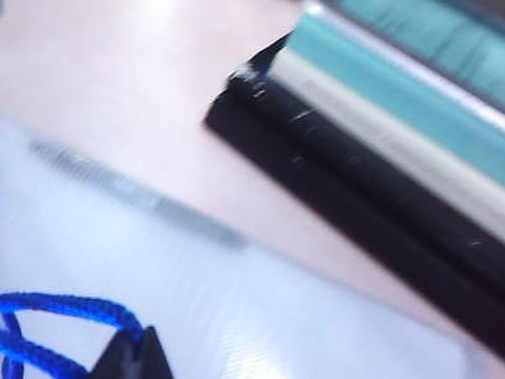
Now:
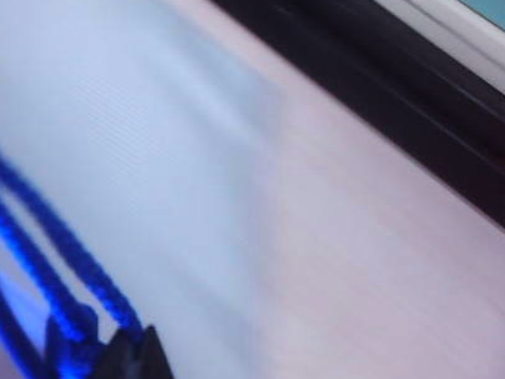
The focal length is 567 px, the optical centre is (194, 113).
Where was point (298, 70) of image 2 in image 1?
[302, 213]
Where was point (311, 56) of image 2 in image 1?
[315, 201]
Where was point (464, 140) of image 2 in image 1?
[466, 286]
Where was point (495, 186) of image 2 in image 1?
[500, 333]
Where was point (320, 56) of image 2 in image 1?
[323, 201]
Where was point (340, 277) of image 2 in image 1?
out of view
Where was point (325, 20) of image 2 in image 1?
[326, 167]
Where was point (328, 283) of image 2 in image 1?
out of view
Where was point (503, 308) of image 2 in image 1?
out of view
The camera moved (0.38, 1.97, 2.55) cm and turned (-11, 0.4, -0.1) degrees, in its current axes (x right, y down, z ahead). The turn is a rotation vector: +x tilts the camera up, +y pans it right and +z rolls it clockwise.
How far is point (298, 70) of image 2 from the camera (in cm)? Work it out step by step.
Same point in image 1: (302, 213)
Lens distortion: small
Without the rotation = (302, 213) rotated by (11, -0.4, 0.1) degrees = (296, 103)
Parallax in y = 103 − 70 = 33 px
Pixels from centre = 103 − 113 = -10 px
Depth = (focal length × move down − pixels from centre × move ahead) ÷ parallax = (567 × 1.97 − (-10) × 2.55) ÷ 33 = (1116.99 − (-25.5)) ÷ 33 = 1142.49 ÷ 33 = 34.6 cm
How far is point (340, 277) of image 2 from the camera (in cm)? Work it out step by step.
Same point in image 1: out of view, so can't triangulate
Depth ≈ 27.3 cm
